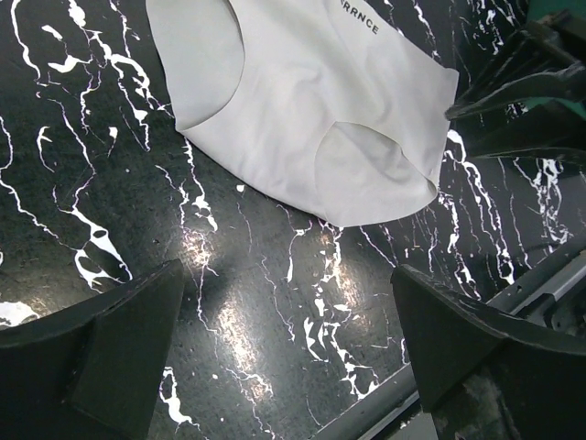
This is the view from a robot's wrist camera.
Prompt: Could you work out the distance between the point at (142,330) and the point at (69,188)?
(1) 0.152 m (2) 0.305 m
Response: 1

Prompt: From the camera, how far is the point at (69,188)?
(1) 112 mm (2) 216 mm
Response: 2

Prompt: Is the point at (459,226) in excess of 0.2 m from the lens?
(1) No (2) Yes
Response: 2

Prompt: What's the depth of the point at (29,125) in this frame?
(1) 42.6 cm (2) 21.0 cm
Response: 2

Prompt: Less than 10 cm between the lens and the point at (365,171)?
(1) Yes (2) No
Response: 2

